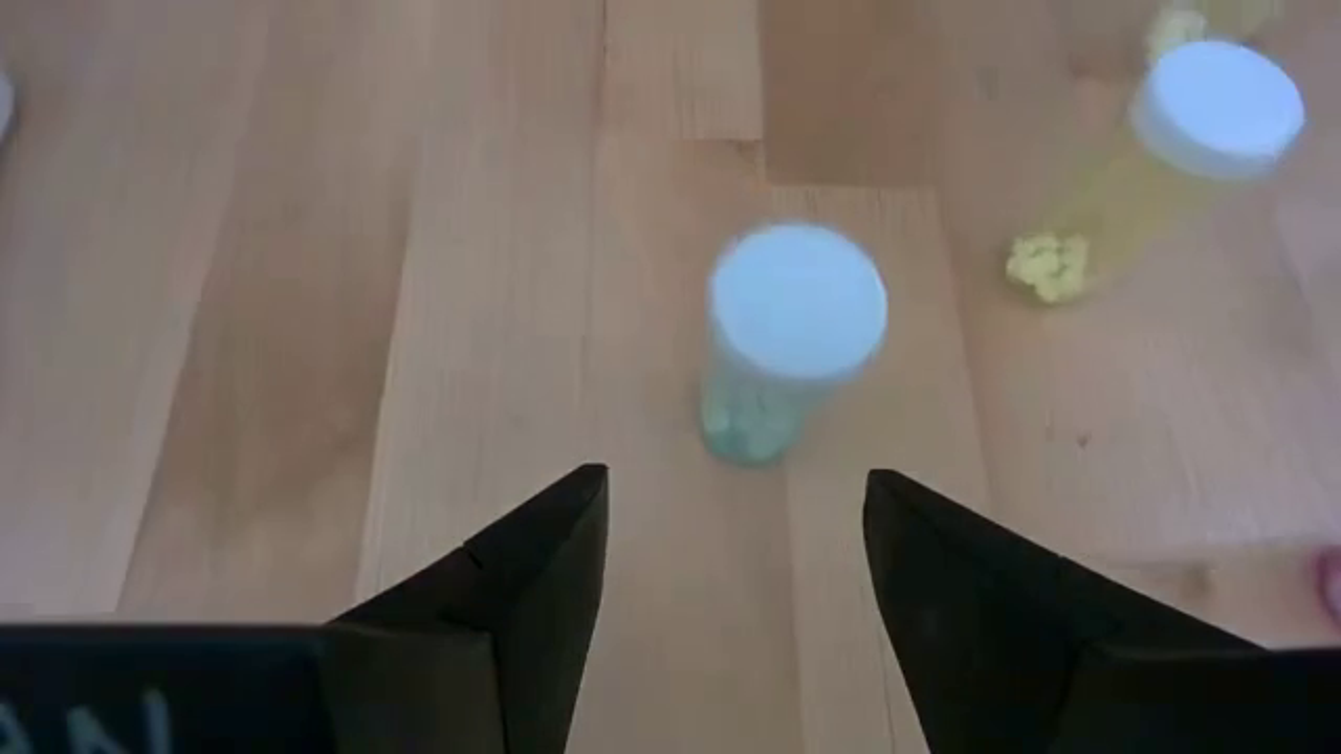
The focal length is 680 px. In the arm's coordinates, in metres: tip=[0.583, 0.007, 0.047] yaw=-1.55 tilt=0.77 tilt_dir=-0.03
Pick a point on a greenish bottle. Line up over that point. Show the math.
Greenish bottle: pixel (790, 346)
Where the gripper would land: (716, 549)
Offset right in the picture ≈ 0.006 m
Offset up in the picture ≈ 0.018 m
Picture right, in the arm's axes = (cos(yaw), sin(yaw)) = (cos(-1.55), sin(-1.55)) = (0.021, -1.000)
Picture up, in the arm's axes = (-sin(yaw), cos(yaw)) = (1.000, 0.021)
Move = offset right × picture right + offset up × picture up = 0.006 × (0.021, -1.000) + 0.018 × (1.000, 0.021) = (0.018, -0.006) m
Goal = tip + move = (0.583, 0.007) + (0.018, -0.006) = (0.601, 0.001) m
Distance to move = √(0.018² + (-0.006)²) = 0.019 m
Lined up to begin with (within 0.02 m)? 0.019 < 0.02, so yes
